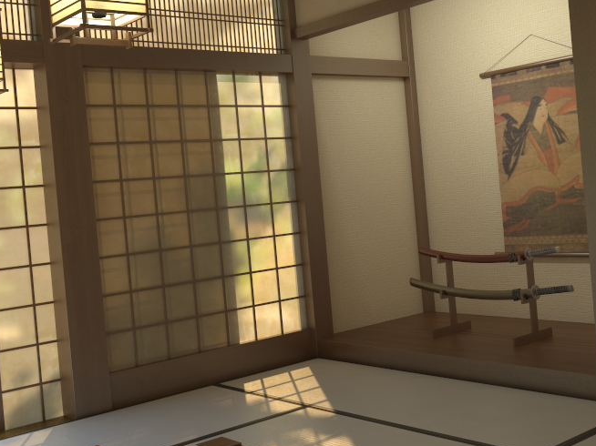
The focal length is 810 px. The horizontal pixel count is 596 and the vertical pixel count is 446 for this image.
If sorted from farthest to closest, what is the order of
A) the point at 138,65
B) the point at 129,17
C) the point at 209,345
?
the point at 209,345
the point at 138,65
the point at 129,17

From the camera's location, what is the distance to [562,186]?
20.4 feet

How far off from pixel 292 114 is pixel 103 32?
167 cm

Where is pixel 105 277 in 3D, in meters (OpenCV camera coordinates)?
(-1.26, 0.36, 5.25)

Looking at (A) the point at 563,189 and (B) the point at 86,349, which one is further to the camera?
(A) the point at 563,189

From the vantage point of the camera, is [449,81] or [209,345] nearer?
[209,345]

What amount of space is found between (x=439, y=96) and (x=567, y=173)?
1361mm

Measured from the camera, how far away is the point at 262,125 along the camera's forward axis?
615 cm

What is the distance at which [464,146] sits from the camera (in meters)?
6.87

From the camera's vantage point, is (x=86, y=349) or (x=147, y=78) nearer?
(x=86, y=349)

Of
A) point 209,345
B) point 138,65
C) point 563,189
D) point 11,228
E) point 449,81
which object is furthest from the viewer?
point 449,81

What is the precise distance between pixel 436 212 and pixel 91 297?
332 centimetres

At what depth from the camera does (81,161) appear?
16.6 ft

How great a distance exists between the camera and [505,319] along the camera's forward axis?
663cm

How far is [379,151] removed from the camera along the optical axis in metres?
6.97

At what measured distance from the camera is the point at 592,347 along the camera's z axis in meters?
5.35

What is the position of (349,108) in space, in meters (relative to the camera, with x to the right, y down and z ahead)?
(0.43, -0.95, 6.74)

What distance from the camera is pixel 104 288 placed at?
17.2 feet

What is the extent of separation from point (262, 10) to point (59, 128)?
2011mm

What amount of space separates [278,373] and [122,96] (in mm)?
2246

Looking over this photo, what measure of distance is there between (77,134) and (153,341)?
4.92 ft

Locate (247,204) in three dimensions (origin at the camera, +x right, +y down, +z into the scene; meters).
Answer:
(-0.38, -0.14, 6.04)

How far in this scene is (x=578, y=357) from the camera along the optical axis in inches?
201
